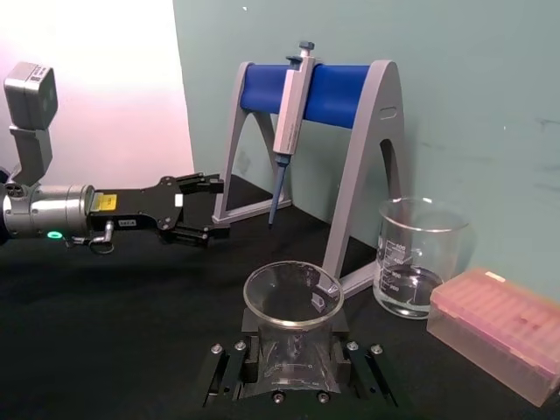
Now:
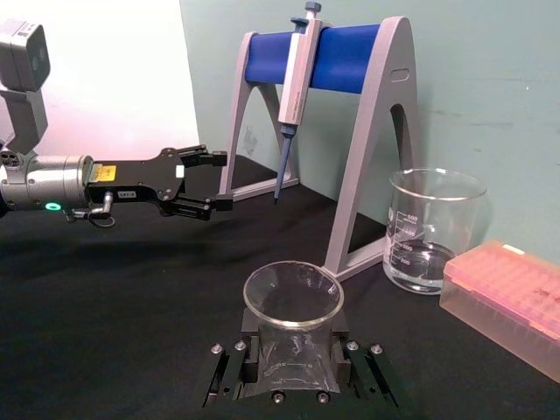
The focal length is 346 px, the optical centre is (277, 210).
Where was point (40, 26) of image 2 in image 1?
[51, 69]
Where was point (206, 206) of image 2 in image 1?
[205, 235]
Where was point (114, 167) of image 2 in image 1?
[114, 196]
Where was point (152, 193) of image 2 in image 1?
[152, 222]
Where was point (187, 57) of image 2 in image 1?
[183, 78]
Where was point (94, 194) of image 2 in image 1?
[95, 223]
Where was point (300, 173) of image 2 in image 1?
[293, 195]
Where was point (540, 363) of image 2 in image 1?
[520, 388]
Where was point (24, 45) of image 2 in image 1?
[36, 89]
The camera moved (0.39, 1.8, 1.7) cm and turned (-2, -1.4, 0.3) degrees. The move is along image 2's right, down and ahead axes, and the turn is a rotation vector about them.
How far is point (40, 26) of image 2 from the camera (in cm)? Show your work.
Match in image 1: (51, 69)
Lens distortion: small
Corrected for the turn = (51, 69) rotated by (2, 1.4, -0.3) degrees = (59, 58)
Disparity in y = 58 - 26 = 32 px
Pixels from centre = 58 - 210 = -152 px
Depth = (focal length * move down - pixels from centre * move ahead) / disparity = (346 * 1.8 - (-152) * 1.7) / 32 = (622.8 - (-258.4)) / 32 = 881.2 / 32 = 27.5 cm
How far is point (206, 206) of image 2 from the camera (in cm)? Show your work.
Match in image 1: (205, 235)
Lens distortion: small
Corrected for the turn = (205, 235) rotated by (2, 1.4, -0.3) degrees = (214, 223)
Disparity in y = 223 - 206 = 17 px
Pixels from centre = 223 - 210 = 13 px
Depth = (focal length * move down - pixels from centre * move ahead) / disparity = (346 * 1.8 - 13 * 1.7) / 17 = (622.8 - 22.1) / 17 = 600.7 / 17 = 35.3 cm
